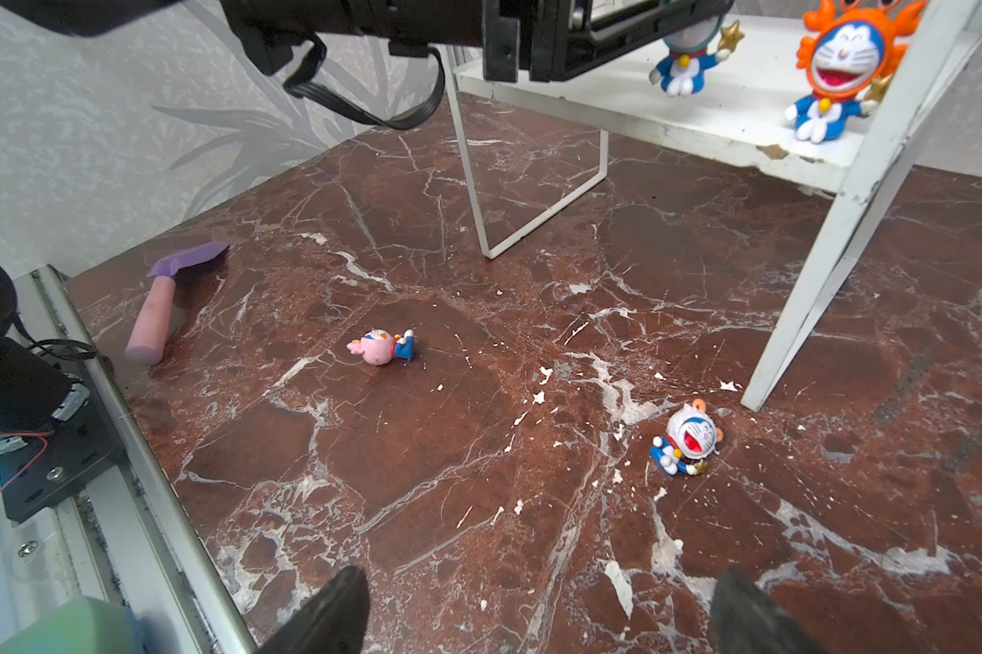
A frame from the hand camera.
To narrow the gap between the pink figurine at pixel 381,346 and the white-blue figurine at pixel 689,438 by nudging only the white-blue figurine at pixel 689,438, which side of the white-blue figurine at pixel 689,438 do you touch, left or right, in the camera's view?
a) left
b) right
b)
Tallying items from right to left across the image, does the pink figurine at pixel 381,346 get tallied before the white-blue figurine at pixel 689,438?
a) no
b) yes
a)
